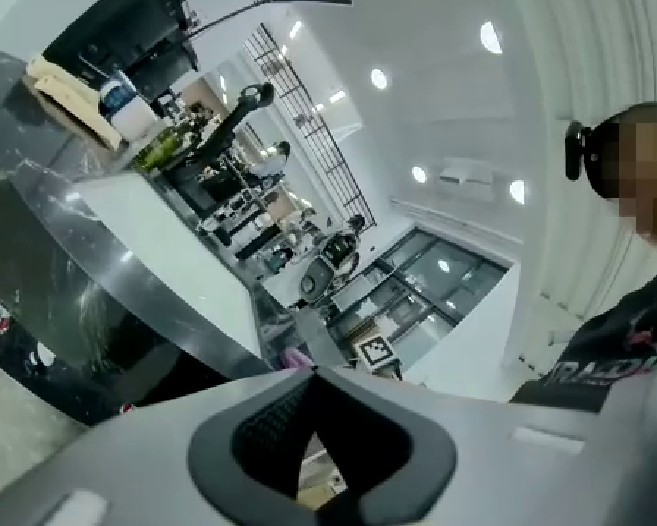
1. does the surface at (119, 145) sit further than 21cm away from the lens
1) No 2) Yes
2) Yes
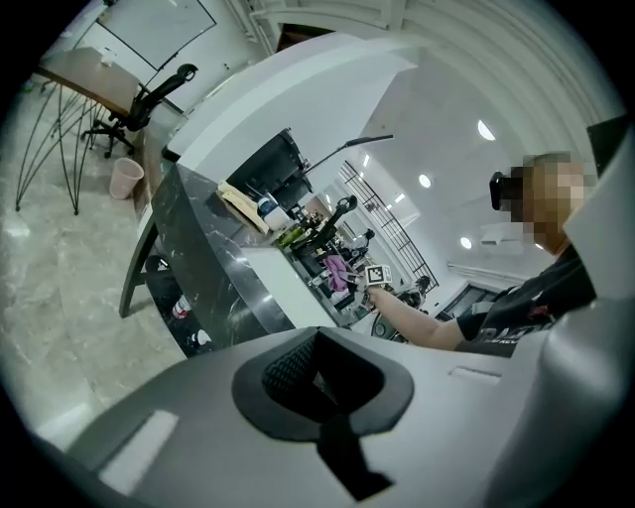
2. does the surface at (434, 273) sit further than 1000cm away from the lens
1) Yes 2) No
2) No
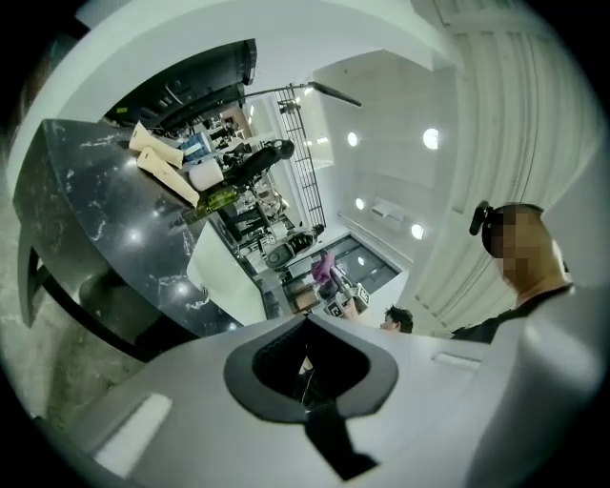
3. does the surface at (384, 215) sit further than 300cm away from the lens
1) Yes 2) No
1) Yes
